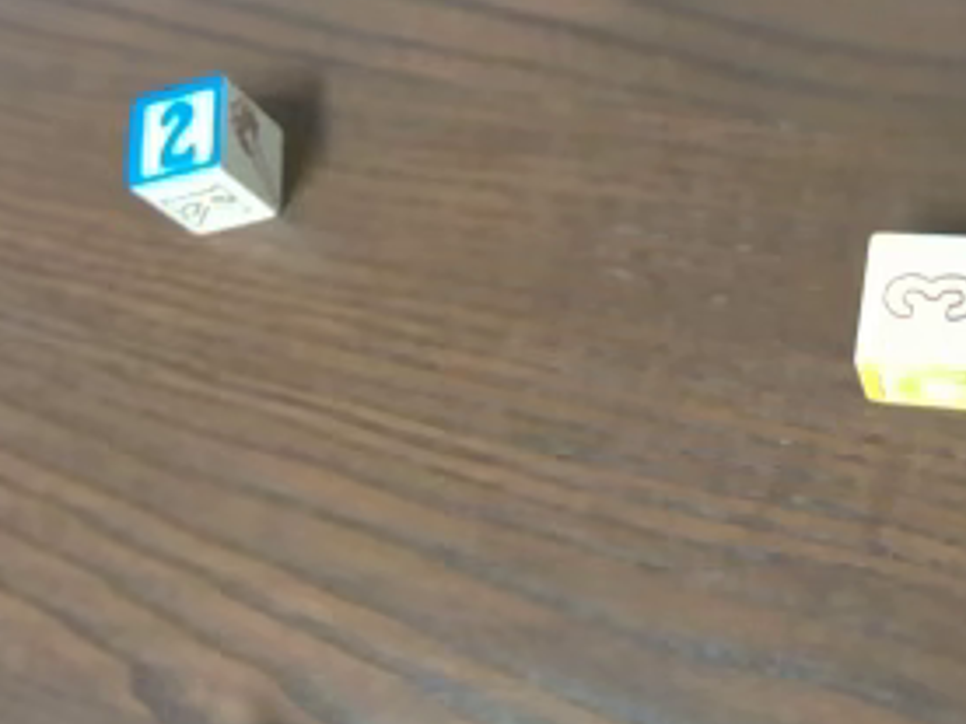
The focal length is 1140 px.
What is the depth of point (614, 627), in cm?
26.7
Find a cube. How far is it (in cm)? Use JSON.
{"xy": [936, 274], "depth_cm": 24.1}
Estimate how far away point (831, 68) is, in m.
0.297
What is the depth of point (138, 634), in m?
0.300
